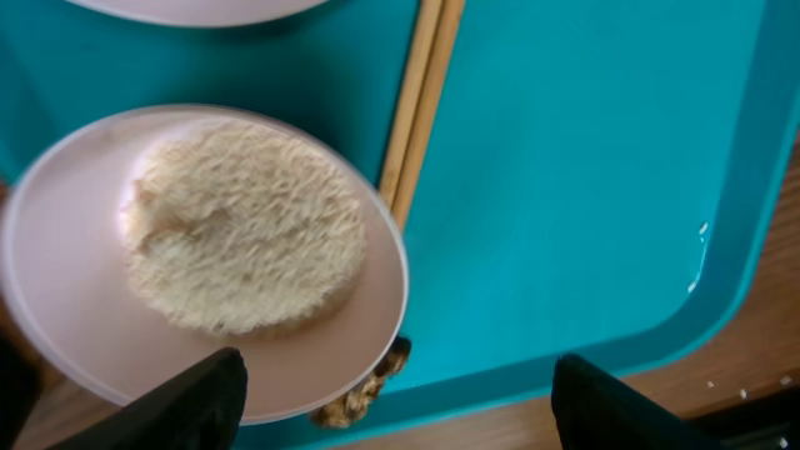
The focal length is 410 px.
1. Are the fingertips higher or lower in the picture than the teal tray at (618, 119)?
lower
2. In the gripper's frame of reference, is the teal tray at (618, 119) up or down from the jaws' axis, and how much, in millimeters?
up by 37 mm
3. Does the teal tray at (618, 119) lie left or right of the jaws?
right
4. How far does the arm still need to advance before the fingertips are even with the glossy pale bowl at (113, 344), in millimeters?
43 mm
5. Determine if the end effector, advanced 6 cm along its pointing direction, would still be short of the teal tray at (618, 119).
yes
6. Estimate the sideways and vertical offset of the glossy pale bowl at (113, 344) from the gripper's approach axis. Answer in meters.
left by 0.105 m / down by 0.032 m
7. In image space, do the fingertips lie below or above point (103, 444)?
above
